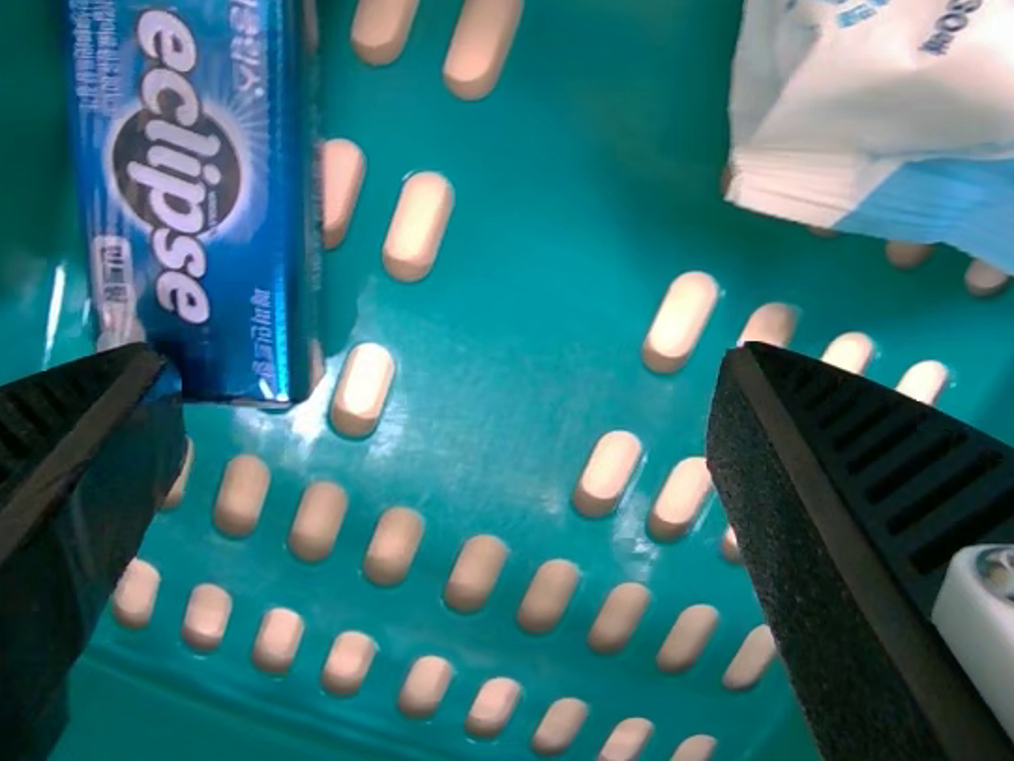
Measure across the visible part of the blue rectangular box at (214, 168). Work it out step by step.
Actual span ~ 4.0 cm
Edges: (76, 171), (318, 166)
Span in the image = sqrt((318 - 76)**2 + (171 - 166)**2) = 242 px
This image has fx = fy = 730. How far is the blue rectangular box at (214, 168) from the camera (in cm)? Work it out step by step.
Distance = focal length * actual span / span in the image = 730 * 4.0 / 242 = 12.1 cm
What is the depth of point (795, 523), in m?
0.084
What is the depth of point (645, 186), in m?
0.142
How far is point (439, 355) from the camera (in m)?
0.154
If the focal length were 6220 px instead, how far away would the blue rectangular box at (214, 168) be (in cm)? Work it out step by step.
Distance = focal length * actual span / span in the image = 6220 * 4.0 / 242 = 102.8 cm
